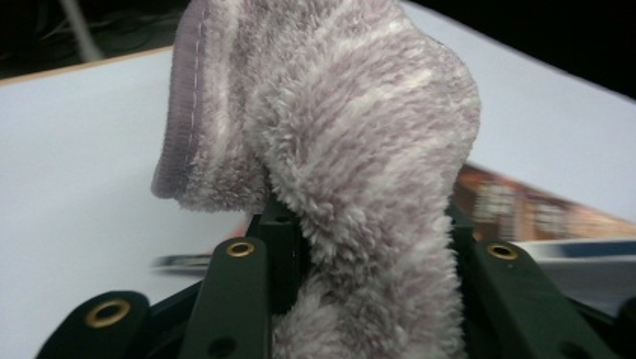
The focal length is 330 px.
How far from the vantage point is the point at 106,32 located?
164.0cm

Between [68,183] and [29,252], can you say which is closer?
[29,252]

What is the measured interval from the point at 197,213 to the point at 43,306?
84 millimetres

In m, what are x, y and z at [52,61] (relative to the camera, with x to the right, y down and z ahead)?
(-1.145, -0.511, 1.405)

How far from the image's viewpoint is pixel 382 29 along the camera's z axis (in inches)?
3.05

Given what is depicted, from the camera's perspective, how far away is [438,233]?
7.0cm

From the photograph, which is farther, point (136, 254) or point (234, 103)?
point (136, 254)

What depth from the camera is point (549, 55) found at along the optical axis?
53.2cm

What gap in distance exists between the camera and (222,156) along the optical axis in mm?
94

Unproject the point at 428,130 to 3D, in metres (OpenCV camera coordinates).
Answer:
(0.025, -0.011, 0.073)

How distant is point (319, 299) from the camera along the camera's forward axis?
79 mm

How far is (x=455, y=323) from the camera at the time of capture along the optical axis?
0.069m

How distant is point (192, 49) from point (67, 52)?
1.818 metres

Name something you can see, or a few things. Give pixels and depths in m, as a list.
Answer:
- fluffy lilac sock [339, 141]: 0.073 m

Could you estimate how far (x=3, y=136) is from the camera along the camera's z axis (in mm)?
229

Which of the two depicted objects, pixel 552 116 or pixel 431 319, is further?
pixel 552 116

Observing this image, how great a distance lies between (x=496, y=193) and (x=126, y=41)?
6.155ft

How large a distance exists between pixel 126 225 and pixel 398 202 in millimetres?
180
